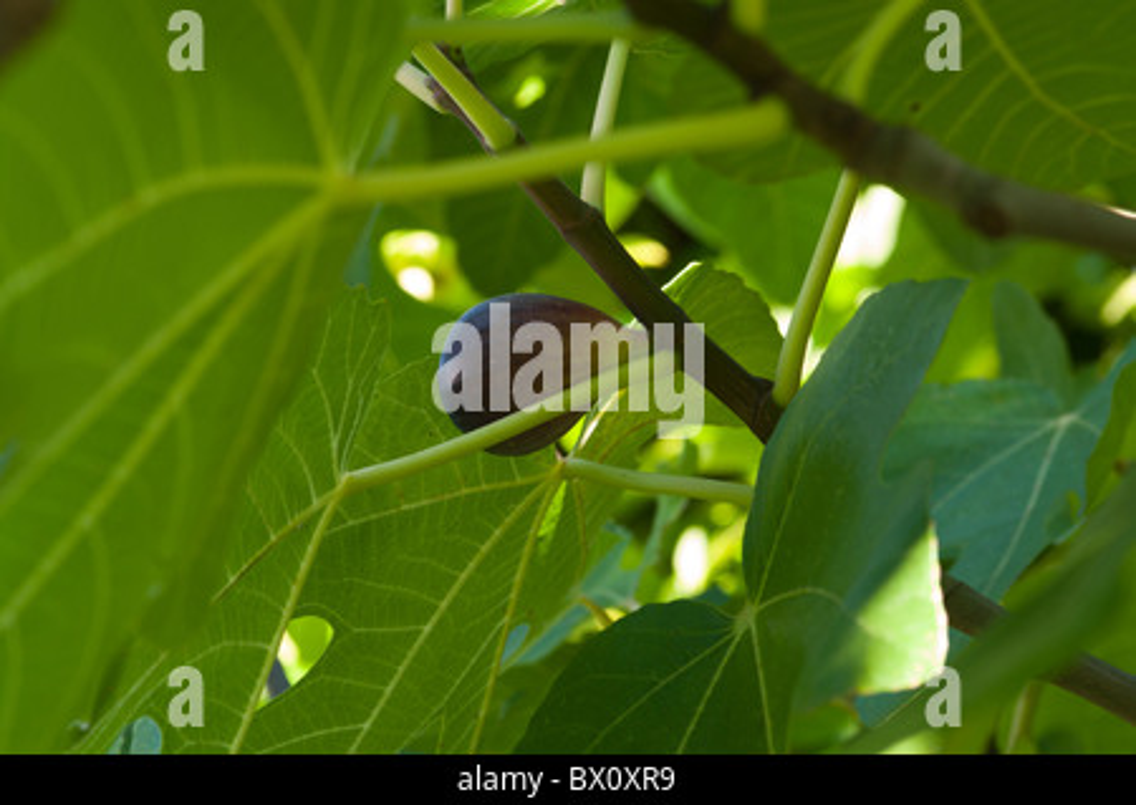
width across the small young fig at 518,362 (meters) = 0.04
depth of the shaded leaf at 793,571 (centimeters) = 44
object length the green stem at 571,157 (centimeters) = 8
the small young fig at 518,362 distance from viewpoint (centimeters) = 51
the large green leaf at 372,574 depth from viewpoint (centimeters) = 54
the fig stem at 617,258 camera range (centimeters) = 49
